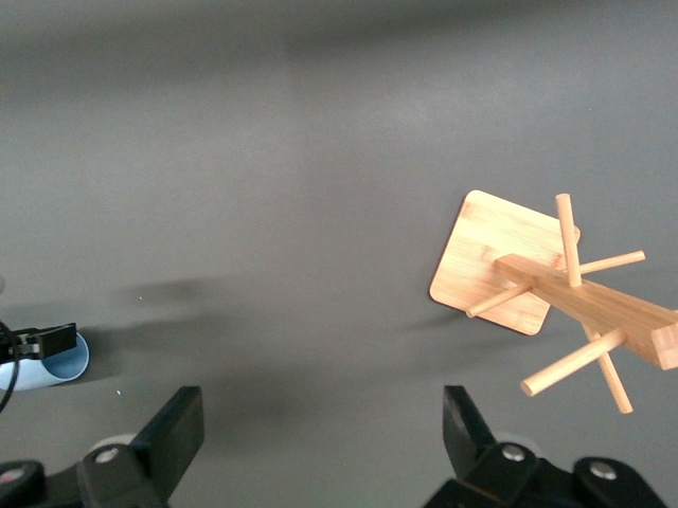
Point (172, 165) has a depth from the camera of 23.3 inches.
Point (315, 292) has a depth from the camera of 23.5 inches.
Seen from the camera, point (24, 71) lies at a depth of 23.4 inches.
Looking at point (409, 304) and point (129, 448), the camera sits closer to point (129, 448).
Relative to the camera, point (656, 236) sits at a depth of 21.8 inches.
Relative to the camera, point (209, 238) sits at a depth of 23.6 inches.
